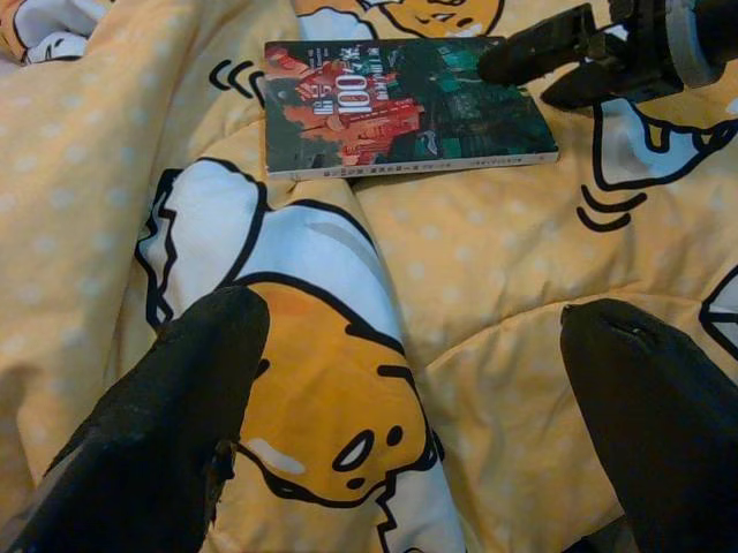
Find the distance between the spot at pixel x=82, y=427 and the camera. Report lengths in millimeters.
60

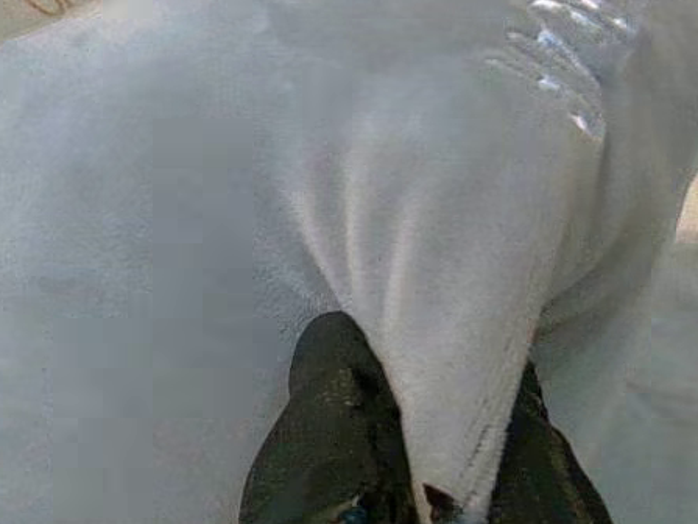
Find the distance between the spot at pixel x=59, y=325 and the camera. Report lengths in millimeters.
102

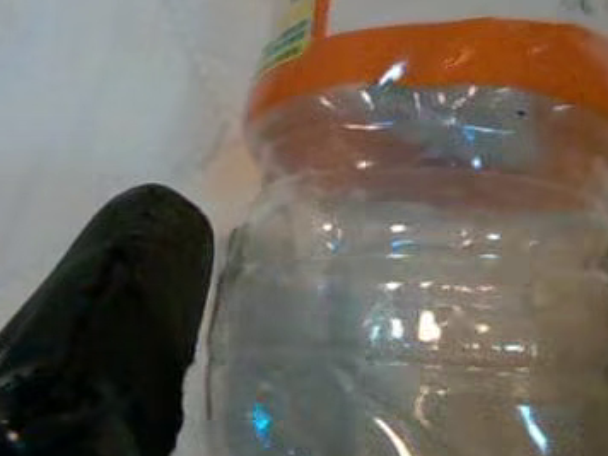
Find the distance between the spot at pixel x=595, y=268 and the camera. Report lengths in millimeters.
82

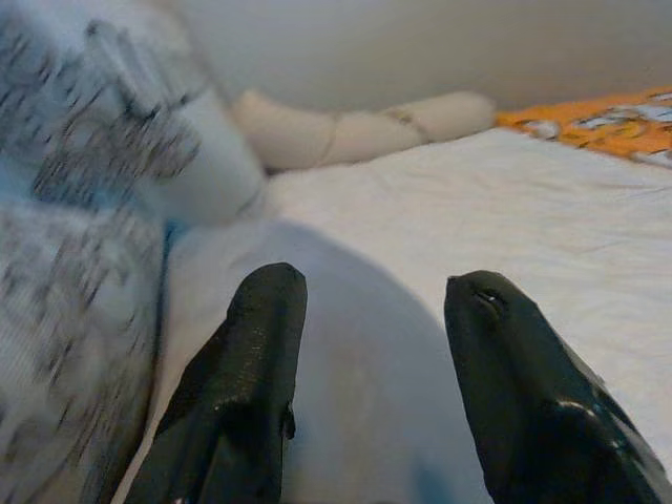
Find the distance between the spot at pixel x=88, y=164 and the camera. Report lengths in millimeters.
228

